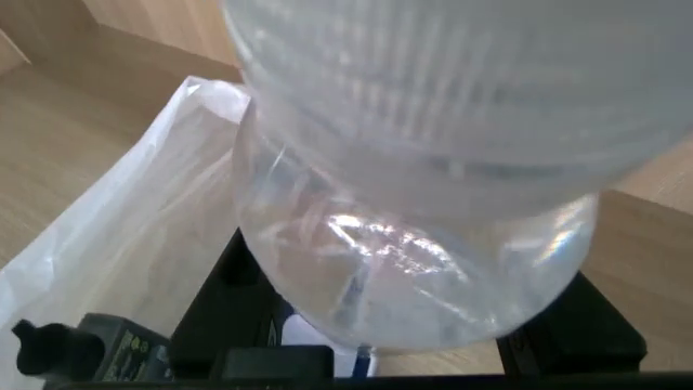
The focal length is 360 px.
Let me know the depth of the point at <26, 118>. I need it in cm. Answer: 54cm
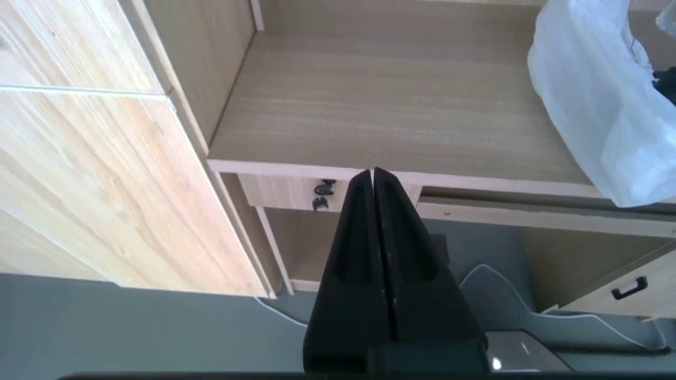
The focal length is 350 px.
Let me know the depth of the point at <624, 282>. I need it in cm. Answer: 77cm
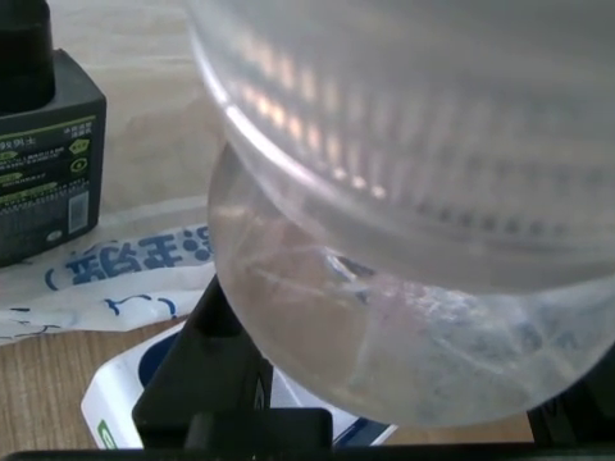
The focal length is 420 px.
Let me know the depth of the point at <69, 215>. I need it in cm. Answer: 22cm
